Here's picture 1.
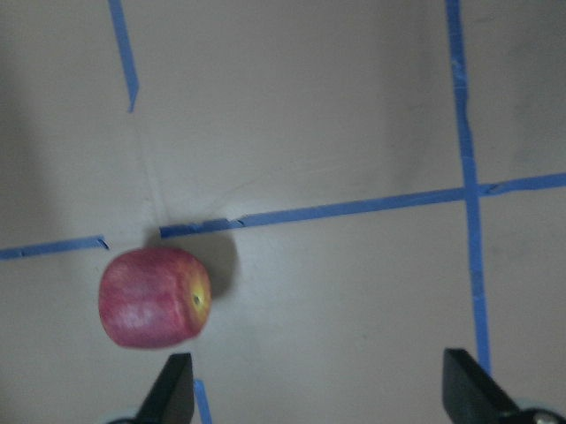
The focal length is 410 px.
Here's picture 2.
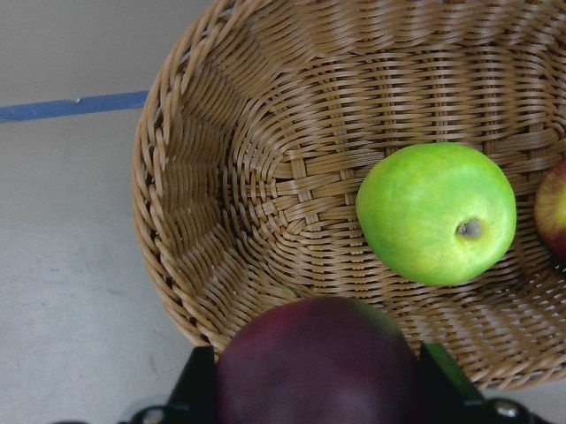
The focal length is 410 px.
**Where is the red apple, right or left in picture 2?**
right

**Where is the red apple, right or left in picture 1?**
left

